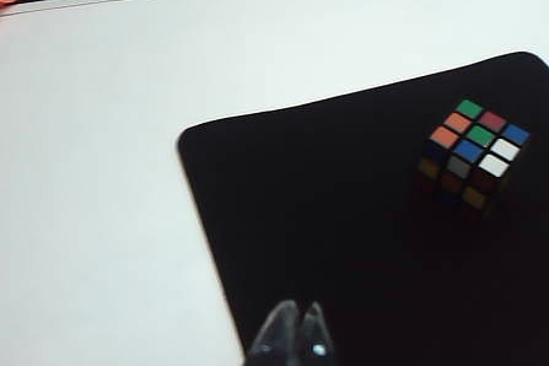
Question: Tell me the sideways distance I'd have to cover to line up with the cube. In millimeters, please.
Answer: Right: 88 millimetres

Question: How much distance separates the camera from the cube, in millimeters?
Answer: Approx. 389 millimetres

